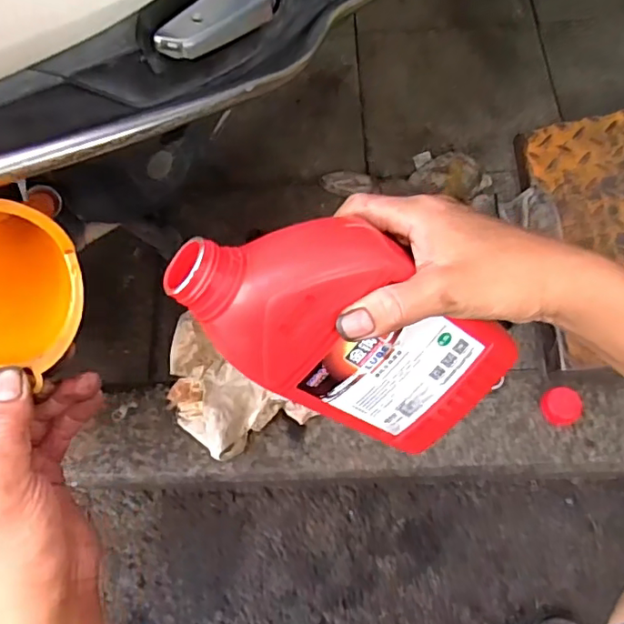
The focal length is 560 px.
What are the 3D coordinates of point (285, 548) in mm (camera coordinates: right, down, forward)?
(-32, 284, 671)

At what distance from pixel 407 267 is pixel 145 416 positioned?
492 millimetres

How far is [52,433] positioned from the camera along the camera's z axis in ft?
1.138

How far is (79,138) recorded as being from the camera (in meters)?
0.336

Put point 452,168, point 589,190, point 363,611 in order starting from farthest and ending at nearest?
point 452,168, point 589,190, point 363,611

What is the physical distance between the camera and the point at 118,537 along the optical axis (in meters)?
0.687

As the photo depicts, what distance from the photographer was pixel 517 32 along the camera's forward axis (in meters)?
0.904

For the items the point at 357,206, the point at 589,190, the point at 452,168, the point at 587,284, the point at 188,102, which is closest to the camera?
the point at 587,284

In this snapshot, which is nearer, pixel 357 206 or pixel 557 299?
pixel 557 299

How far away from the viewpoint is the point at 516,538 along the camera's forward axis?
66.5 cm

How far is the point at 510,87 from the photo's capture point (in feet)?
2.897

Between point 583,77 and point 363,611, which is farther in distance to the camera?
point 583,77

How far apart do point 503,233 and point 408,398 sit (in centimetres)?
12.3

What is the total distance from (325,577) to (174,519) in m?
0.197

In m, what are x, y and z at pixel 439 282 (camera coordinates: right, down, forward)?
(0.068, -0.016, 0.299)

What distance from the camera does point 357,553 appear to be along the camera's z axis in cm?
66.6

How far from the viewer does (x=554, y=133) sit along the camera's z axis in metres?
0.784

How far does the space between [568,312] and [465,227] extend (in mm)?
71

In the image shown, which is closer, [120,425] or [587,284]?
[587,284]

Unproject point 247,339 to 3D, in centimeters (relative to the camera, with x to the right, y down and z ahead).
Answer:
(-3.5, 1.5, 30.3)

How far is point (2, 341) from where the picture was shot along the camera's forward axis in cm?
32.1

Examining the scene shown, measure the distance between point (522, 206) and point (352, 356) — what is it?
1.714ft

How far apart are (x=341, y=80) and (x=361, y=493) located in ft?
2.079
